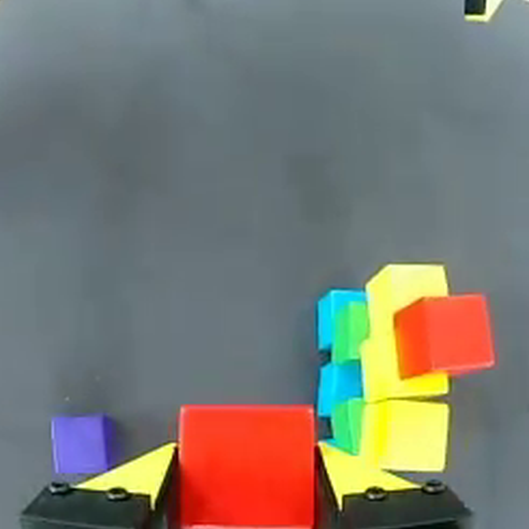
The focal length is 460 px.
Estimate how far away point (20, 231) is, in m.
0.275
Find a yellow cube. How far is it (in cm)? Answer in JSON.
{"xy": [405, 431], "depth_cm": 17.9}
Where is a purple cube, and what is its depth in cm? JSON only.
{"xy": [84, 439], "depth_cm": 21.2}
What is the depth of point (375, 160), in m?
0.331
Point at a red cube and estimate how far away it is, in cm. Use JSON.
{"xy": [444, 334], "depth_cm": 16.4}
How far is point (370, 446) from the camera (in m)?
0.194
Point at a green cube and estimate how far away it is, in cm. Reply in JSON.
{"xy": [351, 321], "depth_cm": 22.3}
